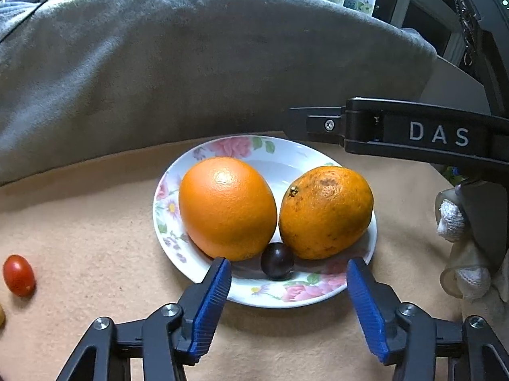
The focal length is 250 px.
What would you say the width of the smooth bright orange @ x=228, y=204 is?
6.1 cm.
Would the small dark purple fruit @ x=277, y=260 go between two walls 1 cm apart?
No.
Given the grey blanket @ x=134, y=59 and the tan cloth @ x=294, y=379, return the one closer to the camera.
The tan cloth.
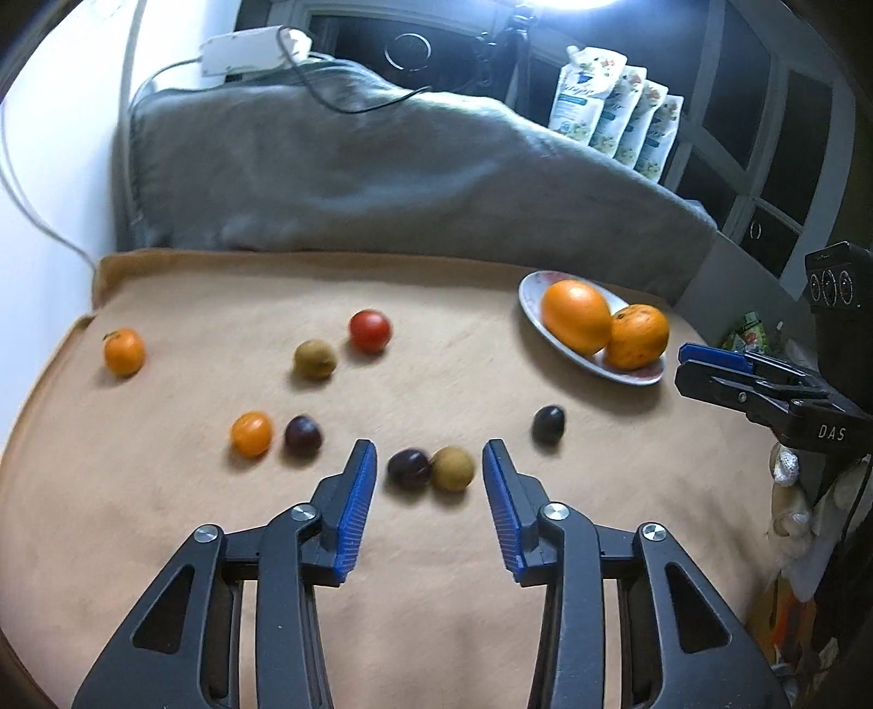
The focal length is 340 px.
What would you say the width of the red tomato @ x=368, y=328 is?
3.1 cm.
